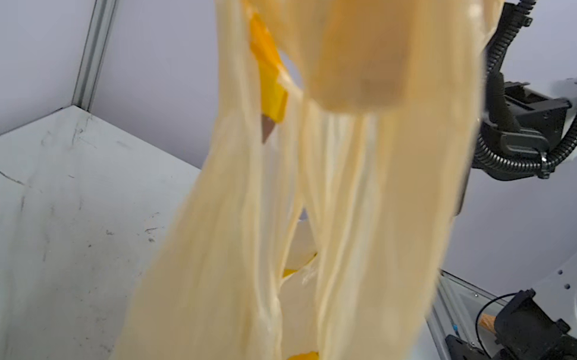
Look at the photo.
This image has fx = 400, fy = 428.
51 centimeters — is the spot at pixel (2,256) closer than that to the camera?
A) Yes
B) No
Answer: A
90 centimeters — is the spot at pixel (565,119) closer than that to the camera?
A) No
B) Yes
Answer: B
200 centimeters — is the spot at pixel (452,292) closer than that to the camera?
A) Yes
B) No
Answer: A
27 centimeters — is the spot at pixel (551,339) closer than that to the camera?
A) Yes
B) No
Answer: B
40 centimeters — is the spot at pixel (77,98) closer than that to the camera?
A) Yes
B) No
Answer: B
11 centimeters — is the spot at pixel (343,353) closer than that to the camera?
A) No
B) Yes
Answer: B
